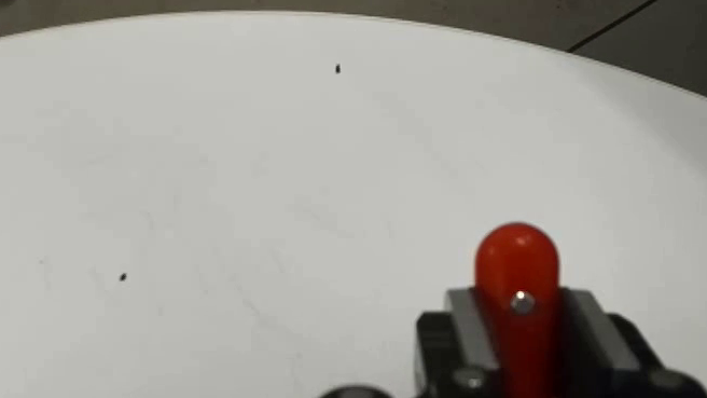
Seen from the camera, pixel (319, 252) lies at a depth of 30 centimetres.
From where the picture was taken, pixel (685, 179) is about 30 centimetres away.
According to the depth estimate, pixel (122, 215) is 32 centimetres from the camera.
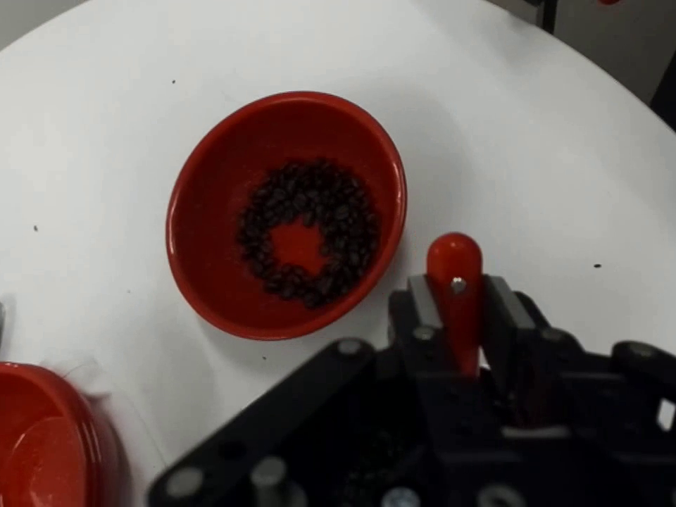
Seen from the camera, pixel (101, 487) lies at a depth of 30 centimetres.
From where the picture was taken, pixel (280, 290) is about 36 centimetres away.
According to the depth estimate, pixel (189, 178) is 34 centimetres from the camera.
